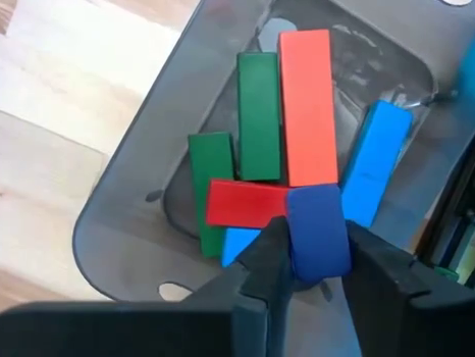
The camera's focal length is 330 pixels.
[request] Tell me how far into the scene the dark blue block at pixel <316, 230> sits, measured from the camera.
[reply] It's 89 millimeters away.
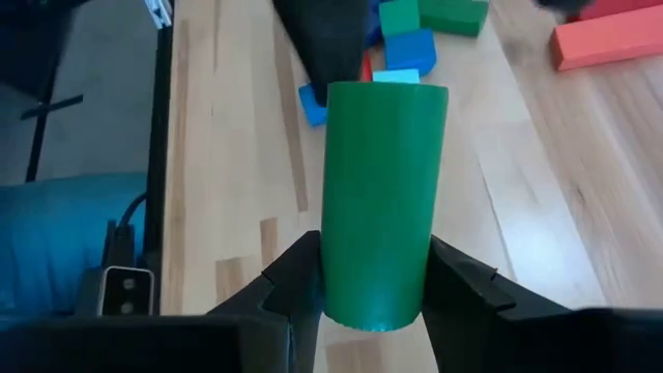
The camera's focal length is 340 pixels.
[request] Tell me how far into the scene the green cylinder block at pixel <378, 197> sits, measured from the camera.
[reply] It's 81 millimeters away.
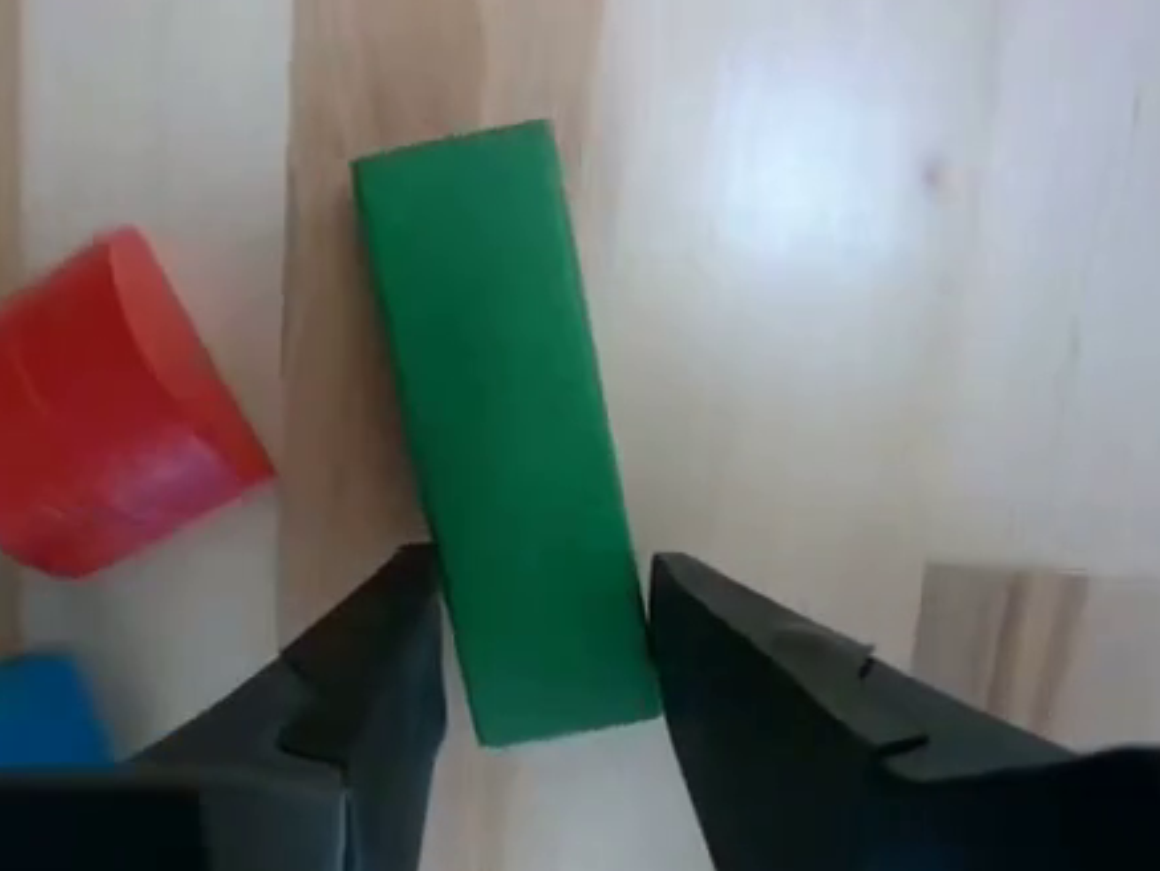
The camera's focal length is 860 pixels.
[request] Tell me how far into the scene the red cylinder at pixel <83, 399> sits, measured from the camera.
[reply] It's 100 millimeters away.
